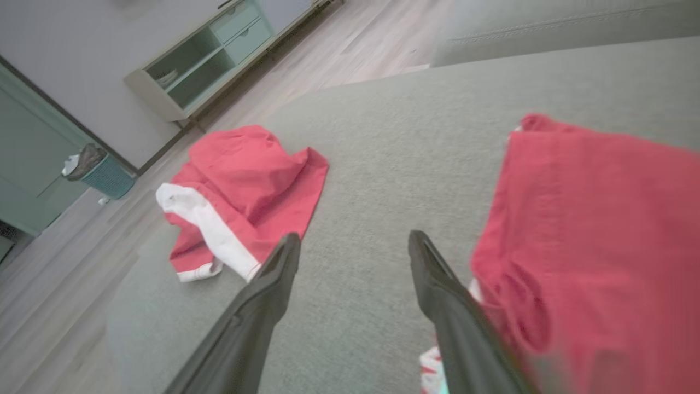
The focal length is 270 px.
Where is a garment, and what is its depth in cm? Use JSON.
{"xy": [239, 197], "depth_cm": 26.2}
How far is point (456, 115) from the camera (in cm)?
23.2
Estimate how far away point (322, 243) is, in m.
0.208
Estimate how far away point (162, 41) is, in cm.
175.1
